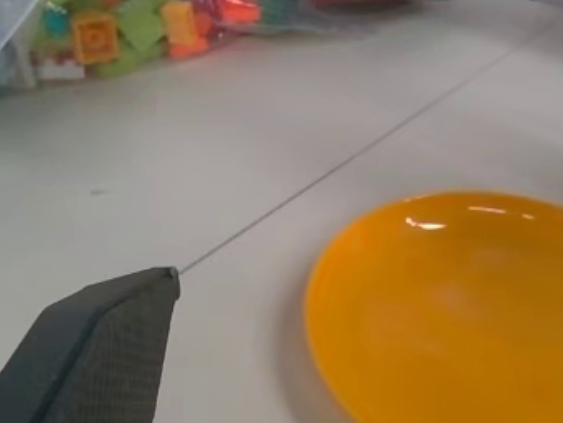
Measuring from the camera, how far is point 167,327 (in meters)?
0.095

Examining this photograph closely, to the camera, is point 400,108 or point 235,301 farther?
point 400,108

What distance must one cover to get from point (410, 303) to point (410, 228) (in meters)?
0.055

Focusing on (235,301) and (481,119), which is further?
(481,119)

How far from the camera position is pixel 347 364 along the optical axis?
0.918 feet

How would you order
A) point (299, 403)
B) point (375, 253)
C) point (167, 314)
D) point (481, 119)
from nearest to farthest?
point (167, 314) < point (299, 403) < point (375, 253) < point (481, 119)

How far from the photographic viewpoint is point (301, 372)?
29.2 centimetres

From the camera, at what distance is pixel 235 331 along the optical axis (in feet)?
1.026

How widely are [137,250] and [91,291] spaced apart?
284 millimetres

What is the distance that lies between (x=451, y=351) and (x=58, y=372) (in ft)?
0.826

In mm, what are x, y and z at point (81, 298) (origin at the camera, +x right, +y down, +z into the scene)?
(-25, 11, 85)

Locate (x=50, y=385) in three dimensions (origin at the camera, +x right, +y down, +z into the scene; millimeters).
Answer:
(-23, 18, 67)

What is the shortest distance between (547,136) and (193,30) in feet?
0.966

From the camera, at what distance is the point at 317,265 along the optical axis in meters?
0.322

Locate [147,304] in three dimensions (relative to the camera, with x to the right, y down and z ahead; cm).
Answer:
(-1.8, 1.3, 9.0)

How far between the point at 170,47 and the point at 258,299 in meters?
0.291

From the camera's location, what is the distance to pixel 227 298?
333 millimetres

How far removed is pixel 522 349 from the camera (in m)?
0.295

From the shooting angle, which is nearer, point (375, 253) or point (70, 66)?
point (375, 253)

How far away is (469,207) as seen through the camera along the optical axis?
371 mm

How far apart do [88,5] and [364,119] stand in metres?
0.225

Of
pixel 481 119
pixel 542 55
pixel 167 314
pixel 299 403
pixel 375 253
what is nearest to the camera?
pixel 167 314

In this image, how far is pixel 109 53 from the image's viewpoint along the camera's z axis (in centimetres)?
52.0
